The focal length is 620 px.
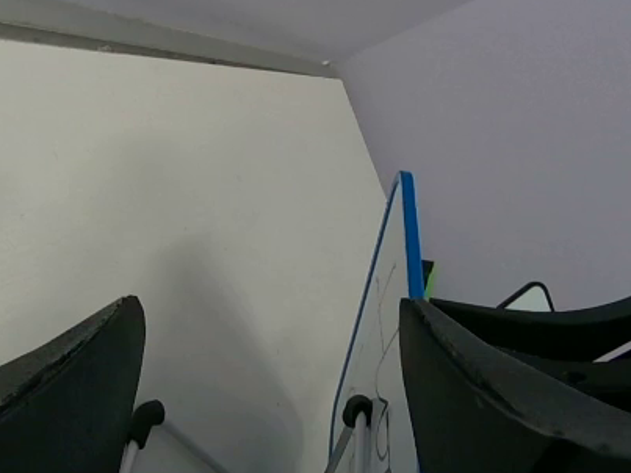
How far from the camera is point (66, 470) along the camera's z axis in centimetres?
9.6

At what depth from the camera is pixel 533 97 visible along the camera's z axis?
0.835 m

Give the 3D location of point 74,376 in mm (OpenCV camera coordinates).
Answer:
(-40, 23, 100)

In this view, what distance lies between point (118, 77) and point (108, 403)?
28.3 centimetres

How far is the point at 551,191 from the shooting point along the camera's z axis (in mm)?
852

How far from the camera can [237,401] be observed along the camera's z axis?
1.186ft

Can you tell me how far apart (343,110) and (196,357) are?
21.15 inches

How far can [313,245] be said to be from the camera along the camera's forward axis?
1.834ft

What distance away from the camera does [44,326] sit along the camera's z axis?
9.79 inches

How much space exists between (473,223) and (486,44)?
246 mm

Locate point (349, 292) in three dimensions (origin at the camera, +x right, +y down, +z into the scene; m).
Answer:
(0.033, 0.055, 0.607)

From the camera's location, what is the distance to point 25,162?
0.269m

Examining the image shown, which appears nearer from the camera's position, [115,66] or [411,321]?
[411,321]

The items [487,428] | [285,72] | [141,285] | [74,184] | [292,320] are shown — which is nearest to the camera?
[487,428]

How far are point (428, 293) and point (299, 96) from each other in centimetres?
40.3

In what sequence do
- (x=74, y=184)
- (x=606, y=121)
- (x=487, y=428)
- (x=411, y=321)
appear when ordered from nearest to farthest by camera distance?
(x=487, y=428) → (x=411, y=321) → (x=74, y=184) → (x=606, y=121)

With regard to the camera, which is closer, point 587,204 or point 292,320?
point 292,320

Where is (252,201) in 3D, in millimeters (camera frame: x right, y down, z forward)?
(-48, -27, 473)

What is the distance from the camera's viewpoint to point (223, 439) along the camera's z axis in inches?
13.23

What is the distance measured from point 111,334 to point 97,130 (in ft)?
0.756

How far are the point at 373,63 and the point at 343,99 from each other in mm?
97

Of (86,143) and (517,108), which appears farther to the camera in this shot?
(517,108)

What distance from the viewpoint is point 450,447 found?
0.340 ft
